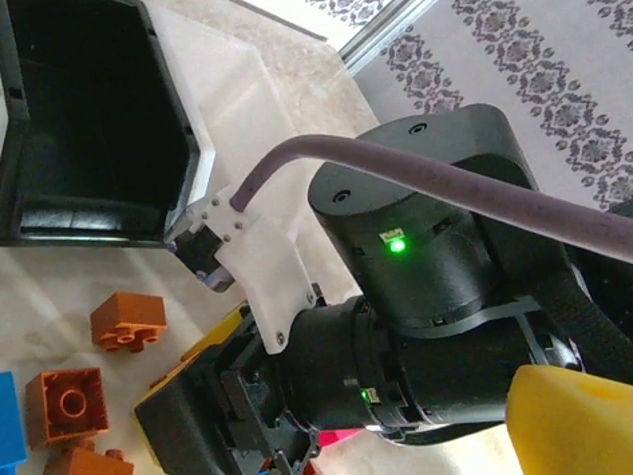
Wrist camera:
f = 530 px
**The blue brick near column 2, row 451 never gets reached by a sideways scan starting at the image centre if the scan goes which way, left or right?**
Right.

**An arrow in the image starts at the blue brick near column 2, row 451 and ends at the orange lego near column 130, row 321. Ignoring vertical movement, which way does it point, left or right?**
Right.

